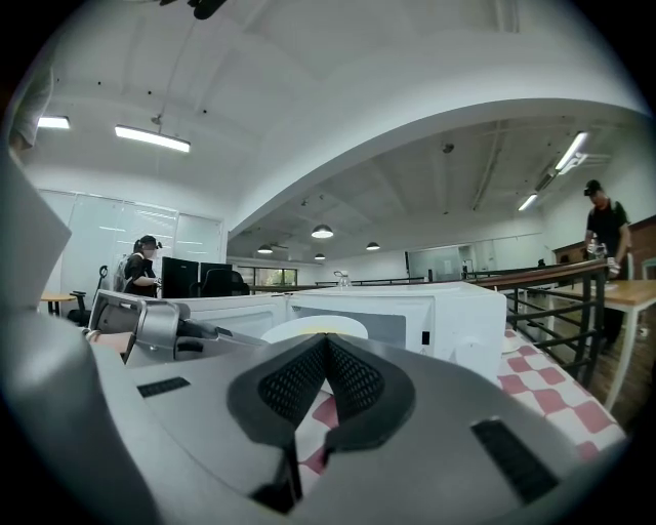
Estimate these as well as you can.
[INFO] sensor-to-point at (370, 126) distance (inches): 42.3
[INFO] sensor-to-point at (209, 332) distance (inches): 4.9
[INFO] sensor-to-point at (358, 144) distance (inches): 44.7
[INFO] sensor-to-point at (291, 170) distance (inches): 68.6
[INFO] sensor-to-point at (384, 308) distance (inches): 9.8
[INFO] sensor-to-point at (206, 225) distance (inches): 105.0
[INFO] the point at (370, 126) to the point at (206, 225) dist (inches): 130.7
